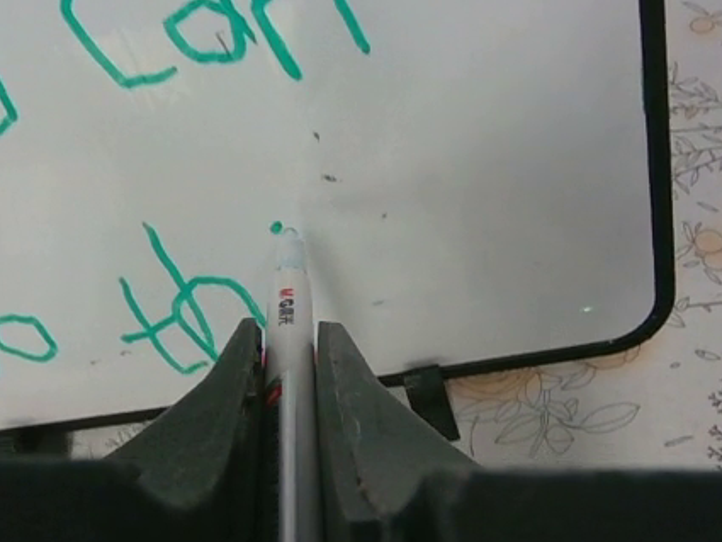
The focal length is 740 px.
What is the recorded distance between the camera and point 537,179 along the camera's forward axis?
0.21 meters

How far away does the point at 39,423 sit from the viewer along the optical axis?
274 millimetres

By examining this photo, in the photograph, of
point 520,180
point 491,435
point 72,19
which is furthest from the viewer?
point 491,435

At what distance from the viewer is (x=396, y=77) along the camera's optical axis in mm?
194

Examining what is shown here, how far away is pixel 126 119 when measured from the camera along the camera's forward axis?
0.20m

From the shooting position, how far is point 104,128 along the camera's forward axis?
20.4 centimetres

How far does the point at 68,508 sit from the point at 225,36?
0.565 ft

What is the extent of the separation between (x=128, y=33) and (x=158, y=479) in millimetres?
150

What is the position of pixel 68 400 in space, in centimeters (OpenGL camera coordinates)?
(-10.9, -4.8, -26.7)

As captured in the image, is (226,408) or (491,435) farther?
(491,435)

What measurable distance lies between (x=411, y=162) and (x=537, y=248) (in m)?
0.05

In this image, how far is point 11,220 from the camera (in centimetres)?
22.3

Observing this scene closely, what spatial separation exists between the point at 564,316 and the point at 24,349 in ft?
0.61

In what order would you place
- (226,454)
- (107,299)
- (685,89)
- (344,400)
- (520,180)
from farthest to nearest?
(685,89) > (107,299) > (520,180) > (344,400) > (226,454)

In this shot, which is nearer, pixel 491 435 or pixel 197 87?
pixel 197 87

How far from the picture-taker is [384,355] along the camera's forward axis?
0.25 m

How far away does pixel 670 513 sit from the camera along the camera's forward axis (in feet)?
0.11

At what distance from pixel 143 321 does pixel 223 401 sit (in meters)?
0.16

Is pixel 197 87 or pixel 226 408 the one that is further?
pixel 197 87

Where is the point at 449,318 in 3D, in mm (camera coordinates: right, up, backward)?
(28, -15, -239)

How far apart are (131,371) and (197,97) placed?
0.357 ft

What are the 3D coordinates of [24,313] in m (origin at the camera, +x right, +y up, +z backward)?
(-0.116, -0.015, -0.244)

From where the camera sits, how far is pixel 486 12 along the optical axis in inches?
7.22
